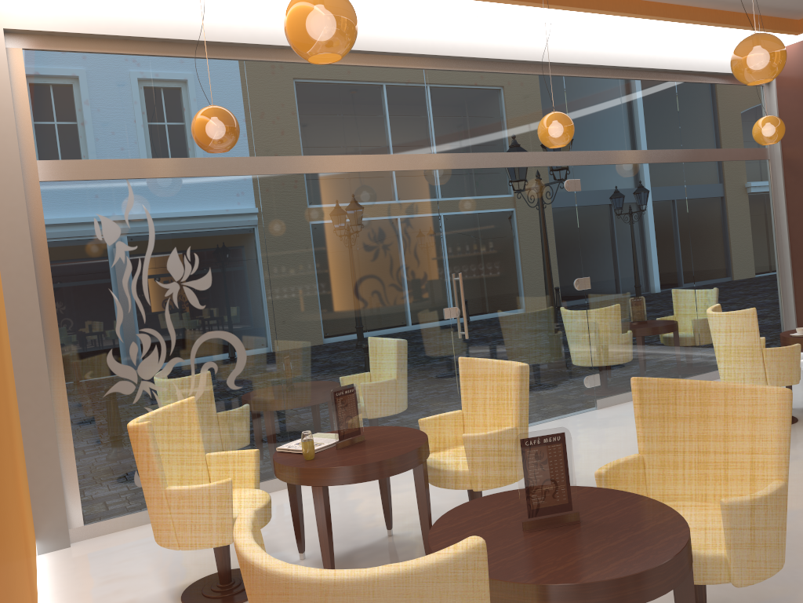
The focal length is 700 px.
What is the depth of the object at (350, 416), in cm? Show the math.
Edge pixels: (343, 386), (350, 444)
Physical span ≈ 32.8 cm
Span in pixels = √((350 − 343)² + (444 − 386)²) = 58 px
Depth = focal length × physical span / span in pixels = 700 × 32.8 / 58 = 395.9 cm
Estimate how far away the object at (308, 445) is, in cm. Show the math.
Edge pixels: (305, 430), (309, 460)
Physical span ≈ 15.9 cm
Span in pixels = √((309 − 305)² + (460 − 430)²) = 30 px
Depth = focal length × physical span / span in pixels = 700 × 15.9 / 30 = 371.0 cm
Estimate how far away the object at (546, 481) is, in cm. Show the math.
Edge pixels: (536, 436), (552, 527)
Physical span ≈ 31.8 cm
Span in pixels = √((552 − 536)² + (527 − 436)²) = 92 px
Depth = focal length × physical span / span in pixels = 700 × 31.8 / 92 = 242.0 cm
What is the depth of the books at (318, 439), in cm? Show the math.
Edge pixels: (281, 451), (335, 433)
Physical span ≈ 33.1 cm
Span in pixels = √((335 − 281)² + (451 − 433)²) = 57 px
Depth = focal length × physical span / span in pixels = 700 × 33.1 / 57 = 406.5 cm
